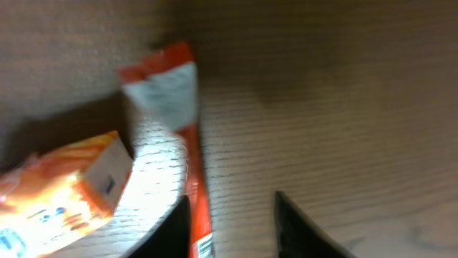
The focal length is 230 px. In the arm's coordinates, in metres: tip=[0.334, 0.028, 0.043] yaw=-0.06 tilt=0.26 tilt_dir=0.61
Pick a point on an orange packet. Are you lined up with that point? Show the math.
Orange packet: at (61, 193)
Where the gripper would land: (210, 162)
Gap right in the image ≈ -0.058 m
Gap up in the image ≈ 0.016 m (as if seen from straight overhead; perspective puts the point's pixel below the landing spot)
Image right, in the arm's axes = (cos(yaw), sin(yaw)) = (cos(-0.06), sin(-0.06)) = (0.998, -0.060)
Image up, in the arm's axes = (-sin(yaw), cos(yaw)) = (0.060, 0.998)
Move = gap right · image right + gap up · image up = -0.058 · (0.998, -0.060) + 0.016 · (0.060, 0.998) = (-0.057, 0.019) m
Goal = tip + move = (0.334, 0.028) + (-0.057, 0.019) = (0.277, 0.047) m
Distance to move = √((-0.057)² + 0.019²) = 0.060 m
Lined up (within 0.02 m)? 0.060 ≥ 0.02, so no
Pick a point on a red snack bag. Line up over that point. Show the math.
Red snack bag: at (159, 81)
Where the gripper would land: (210, 162)
Gap right in the image ≈ -0.026 m
Gap up in the image ≈ 0.050 m
Image right, in the arm's axes = (cos(yaw), sin(yaw)) = (cos(-0.06), sin(-0.06)) = (0.998, -0.060)
Image up, in the arm's axes = (-sin(yaw), cos(yaw)) = (0.060, 0.998)
Move = gap right · image right + gap up · image up = -0.026 · (0.998, -0.060) + 0.050 · (0.060, 0.998) = (-0.023, 0.051) m
Goal = tip + move = (0.334, 0.028) + (-0.023, 0.051) = (0.311, 0.079) m
Distance to move = √((-0.023)² + 0.051²) = 0.056 m
Lined up before moving (within 0.02 m)? 0.056 ≥ 0.02, so no
